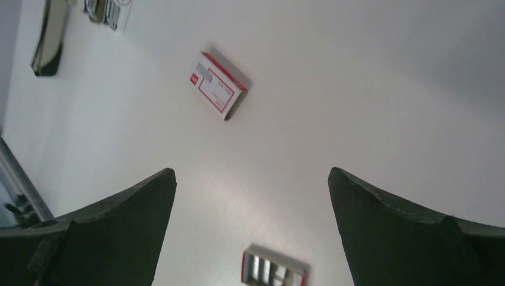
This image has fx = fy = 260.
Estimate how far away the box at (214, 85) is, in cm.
28.7
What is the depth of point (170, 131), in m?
0.322
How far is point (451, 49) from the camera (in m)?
0.179
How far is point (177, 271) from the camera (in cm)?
34.3
